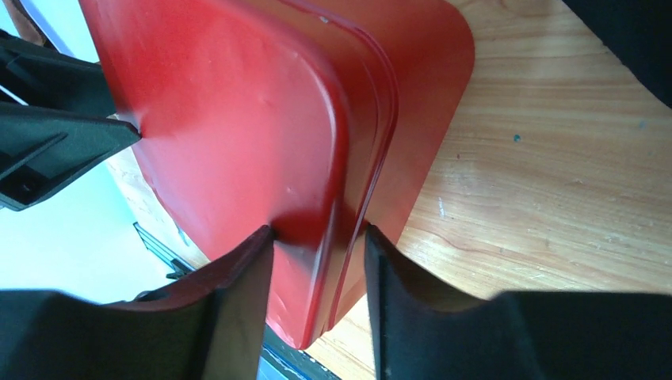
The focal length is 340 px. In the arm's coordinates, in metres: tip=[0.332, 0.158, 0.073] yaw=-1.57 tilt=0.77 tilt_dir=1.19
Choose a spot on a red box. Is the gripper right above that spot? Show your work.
Red box: at (272, 90)
Spot straight below the gripper: (319, 232)
Offset right in the image ~ -0.002 m
Offset up in the image ~ 0.066 m
Image right, in the arm's axes = (cos(yaw), sin(yaw)) = (cos(-1.57), sin(-1.57)) = (0.001, -1.000)
Image up, in the arm's axes = (-sin(yaw), cos(yaw)) = (1.000, 0.001)
Move = offset right * image right + offset up * image up = -0.002 * (0.001, -1.000) + 0.066 * (1.000, 0.001) = (0.066, 0.002) m
Target = tip + move = (0.332, 0.158) + (0.066, 0.002) = (0.398, 0.160) m
Distance to move = sqrt(0.066**2 + 0.002**2) = 0.066 m
Lined up (within 0.02 m)? 0.066 >= 0.02, so no
